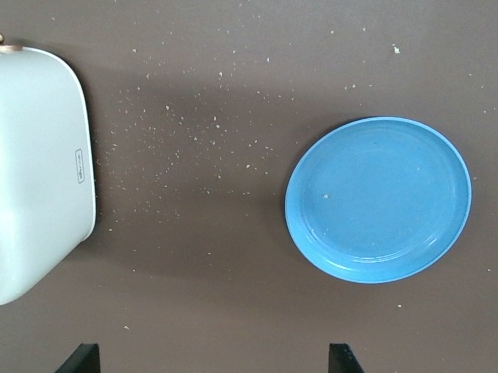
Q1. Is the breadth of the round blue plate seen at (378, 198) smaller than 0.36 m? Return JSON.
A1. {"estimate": true}

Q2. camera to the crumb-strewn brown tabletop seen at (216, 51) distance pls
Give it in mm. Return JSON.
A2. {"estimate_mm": 401}

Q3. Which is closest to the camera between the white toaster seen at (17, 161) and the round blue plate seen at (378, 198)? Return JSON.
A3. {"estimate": "white toaster"}

